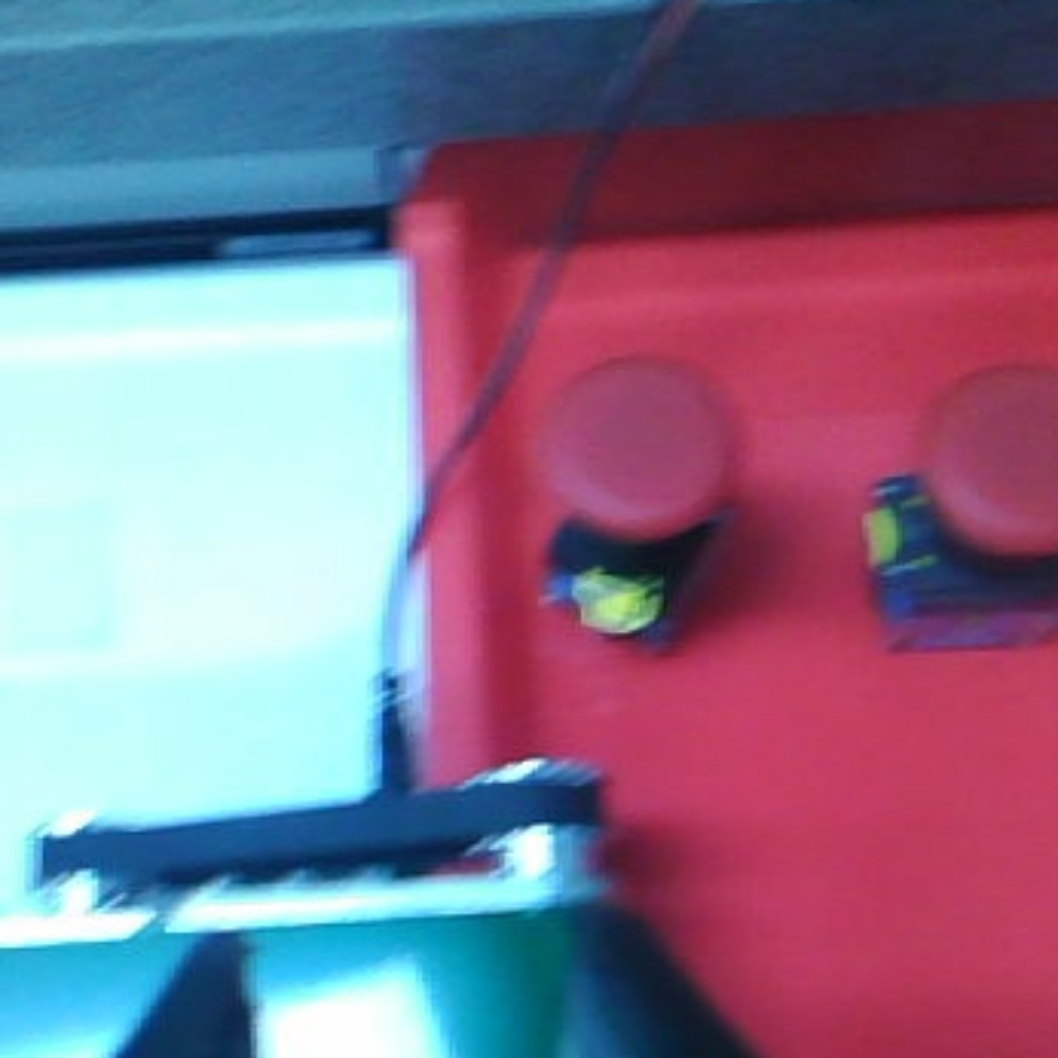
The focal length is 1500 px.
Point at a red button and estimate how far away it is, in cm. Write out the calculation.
Location: (1022, 451)
Opposite edges: (1024, 365), (1024, 554)
Size in the image = 554 − 365 = 189 px
Physical size ≈ 3.7 cm
Distance from the camera = focal length × physical size ÷ size in the image = 1500 × 3.7 ÷ 189 = 29.4 cm
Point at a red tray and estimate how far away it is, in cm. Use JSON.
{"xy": [1044, 906], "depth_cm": 32.5}
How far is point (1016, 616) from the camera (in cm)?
32.3
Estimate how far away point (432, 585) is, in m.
0.33
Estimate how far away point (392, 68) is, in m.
0.32
